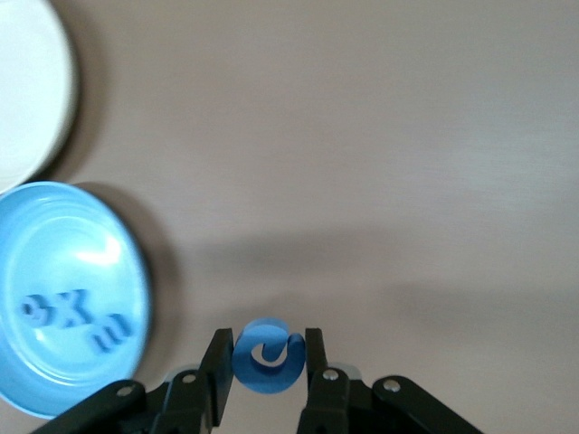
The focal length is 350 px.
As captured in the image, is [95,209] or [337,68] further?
[95,209]

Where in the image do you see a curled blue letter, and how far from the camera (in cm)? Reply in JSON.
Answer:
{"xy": [267, 356], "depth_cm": 14.8}

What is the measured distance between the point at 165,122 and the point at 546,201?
283mm

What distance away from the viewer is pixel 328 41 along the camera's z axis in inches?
9.98

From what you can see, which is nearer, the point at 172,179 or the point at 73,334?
the point at 172,179

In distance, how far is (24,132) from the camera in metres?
0.319

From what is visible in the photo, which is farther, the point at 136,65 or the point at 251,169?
the point at 136,65

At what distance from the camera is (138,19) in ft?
0.957

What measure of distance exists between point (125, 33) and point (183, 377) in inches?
11.65

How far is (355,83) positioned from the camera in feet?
0.819

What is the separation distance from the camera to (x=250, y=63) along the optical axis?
269mm

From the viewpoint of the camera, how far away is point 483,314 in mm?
232

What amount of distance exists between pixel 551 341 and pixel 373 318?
0.112 metres

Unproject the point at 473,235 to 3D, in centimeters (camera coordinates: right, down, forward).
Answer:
(12.2, 1.1, 23.3)

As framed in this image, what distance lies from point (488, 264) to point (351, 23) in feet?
0.633

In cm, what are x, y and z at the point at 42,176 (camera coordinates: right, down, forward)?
(-23.1, -3.9, 32.2)

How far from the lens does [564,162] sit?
21.9 centimetres

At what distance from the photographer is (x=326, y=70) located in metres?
0.255
